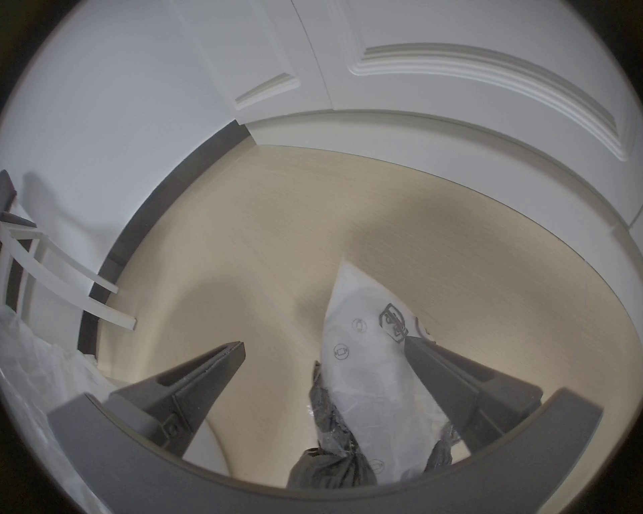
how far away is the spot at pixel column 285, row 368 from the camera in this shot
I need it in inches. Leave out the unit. 5.6
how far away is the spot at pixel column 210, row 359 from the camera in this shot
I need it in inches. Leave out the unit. 2.5
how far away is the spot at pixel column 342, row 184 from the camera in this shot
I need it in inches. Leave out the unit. 9.6
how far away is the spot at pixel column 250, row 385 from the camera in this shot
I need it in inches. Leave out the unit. 5.5
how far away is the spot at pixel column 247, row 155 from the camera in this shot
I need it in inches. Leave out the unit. 18.5
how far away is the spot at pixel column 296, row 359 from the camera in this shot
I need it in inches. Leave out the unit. 5.7
